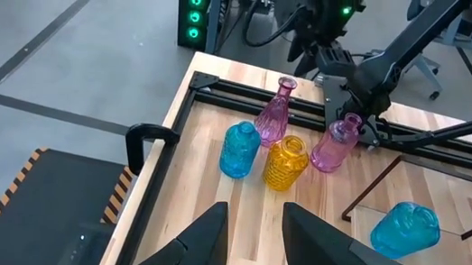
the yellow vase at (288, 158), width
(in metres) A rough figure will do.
0.07 metres
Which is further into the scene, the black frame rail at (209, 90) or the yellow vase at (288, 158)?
The black frame rail
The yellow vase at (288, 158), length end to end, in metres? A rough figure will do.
0.10 metres
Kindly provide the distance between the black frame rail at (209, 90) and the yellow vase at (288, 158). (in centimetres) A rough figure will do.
28 centimetres
